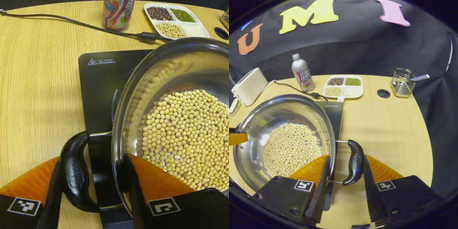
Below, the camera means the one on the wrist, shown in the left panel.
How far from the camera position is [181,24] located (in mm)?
328

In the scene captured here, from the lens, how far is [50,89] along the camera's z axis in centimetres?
25.1

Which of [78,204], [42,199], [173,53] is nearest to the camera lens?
[42,199]

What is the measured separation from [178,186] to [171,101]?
0.479ft

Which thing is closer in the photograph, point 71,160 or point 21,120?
point 71,160

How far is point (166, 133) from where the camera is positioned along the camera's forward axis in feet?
0.677

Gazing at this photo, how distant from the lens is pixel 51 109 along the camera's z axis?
24.0cm

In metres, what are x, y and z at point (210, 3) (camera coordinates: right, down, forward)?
(0.334, -0.392, 0.406)

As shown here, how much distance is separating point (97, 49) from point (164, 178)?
0.263m

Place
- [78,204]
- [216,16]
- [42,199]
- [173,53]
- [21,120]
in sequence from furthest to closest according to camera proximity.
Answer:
1. [216,16]
2. [21,120]
3. [173,53]
4. [78,204]
5. [42,199]

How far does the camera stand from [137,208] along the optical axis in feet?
0.285

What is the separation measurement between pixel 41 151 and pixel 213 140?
0.752 feet

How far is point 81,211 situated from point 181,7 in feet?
1.722

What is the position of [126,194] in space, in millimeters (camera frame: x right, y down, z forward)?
(10, 70, 121)

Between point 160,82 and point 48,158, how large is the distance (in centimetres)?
18.0

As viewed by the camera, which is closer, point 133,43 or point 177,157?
point 177,157

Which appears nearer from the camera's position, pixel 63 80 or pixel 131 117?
pixel 131 117

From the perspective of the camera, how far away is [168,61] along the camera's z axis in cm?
17.7

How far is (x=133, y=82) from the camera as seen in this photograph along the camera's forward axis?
0.151 m

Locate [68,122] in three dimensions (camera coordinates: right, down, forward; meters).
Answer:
(-0.063, 0.013, 0.239)

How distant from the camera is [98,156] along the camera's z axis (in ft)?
0.588

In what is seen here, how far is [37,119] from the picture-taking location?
0.232 m

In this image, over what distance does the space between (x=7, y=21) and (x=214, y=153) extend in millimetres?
484
